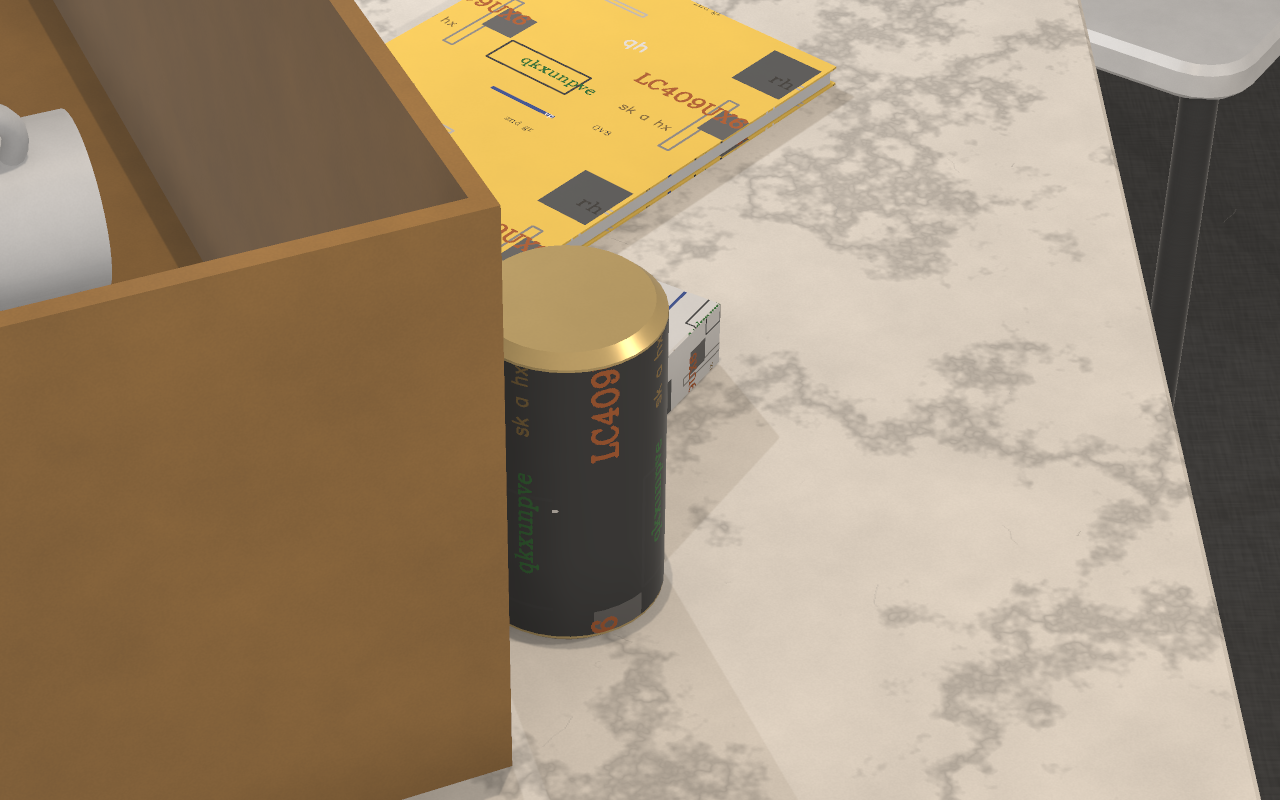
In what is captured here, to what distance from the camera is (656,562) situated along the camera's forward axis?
106.8 cm

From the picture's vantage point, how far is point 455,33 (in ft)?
4.439

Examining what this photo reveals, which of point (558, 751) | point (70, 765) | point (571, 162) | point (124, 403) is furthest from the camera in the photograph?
point (571, 162)

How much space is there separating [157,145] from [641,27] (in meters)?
0.225

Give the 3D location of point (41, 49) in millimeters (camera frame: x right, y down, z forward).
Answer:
(-255, -150, 1351)

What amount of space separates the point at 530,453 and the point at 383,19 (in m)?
0.413

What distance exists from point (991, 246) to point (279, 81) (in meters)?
0.329

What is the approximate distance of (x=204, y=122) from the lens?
1169 millimetres

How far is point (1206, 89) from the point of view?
89.10 inches

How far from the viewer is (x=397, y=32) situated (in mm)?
1370

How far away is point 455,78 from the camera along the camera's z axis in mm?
1325

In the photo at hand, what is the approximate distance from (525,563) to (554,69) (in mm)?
345

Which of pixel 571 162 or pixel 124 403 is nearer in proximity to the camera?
pixel 124 403

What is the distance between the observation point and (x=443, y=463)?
93.3 centimetres

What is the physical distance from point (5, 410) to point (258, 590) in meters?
0.110

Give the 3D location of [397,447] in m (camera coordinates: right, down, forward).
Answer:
(-0.071, 0.014, 0.922)

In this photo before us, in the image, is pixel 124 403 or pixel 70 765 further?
pixel 70 765

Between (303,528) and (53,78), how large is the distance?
468mm

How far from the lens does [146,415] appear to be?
876 mm

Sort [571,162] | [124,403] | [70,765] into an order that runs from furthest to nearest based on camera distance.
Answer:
1. [571,162]
2. [70,765]
3. [124,403]

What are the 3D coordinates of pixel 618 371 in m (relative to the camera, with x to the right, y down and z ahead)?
(-0.007, -0.009, 0.999)

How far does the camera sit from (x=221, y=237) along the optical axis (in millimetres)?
1191
